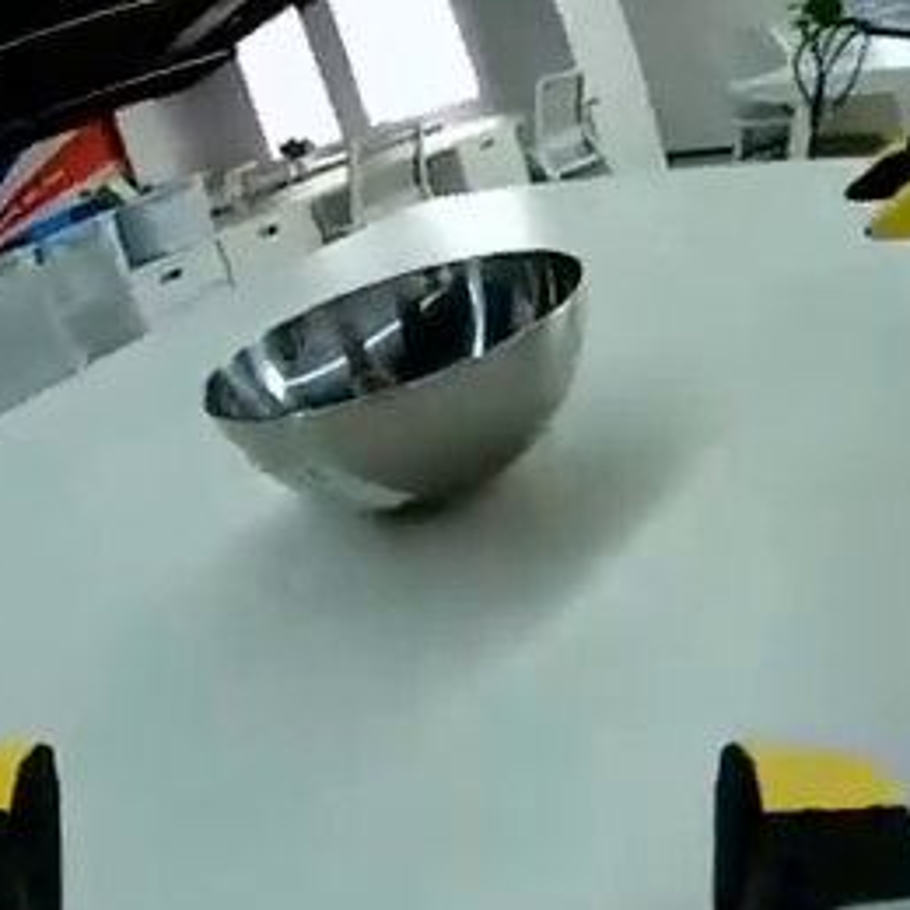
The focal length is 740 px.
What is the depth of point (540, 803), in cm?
19.2
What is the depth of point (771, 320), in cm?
43.2
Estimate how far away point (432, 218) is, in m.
1.20
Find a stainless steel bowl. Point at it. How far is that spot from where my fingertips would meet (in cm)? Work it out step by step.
Where the fingertips would meet: pixel (381, 690), depth ≈ 12.4 cm
Stainless steel bowl: pixel (393, 397), depth ≈ 29.4 cm
Ahead = object depth - fingertip depth = 29.4 - 12.4 = 17.0 cm
Right of the fingertips ≈ 0.2 cm
Down from the fingertips ≈ -5.4 cm
Straight-line distance = √(ahead² + right² + down²) = √(17.0² + 0.2² + (-5.4)²) = 17.8 cm
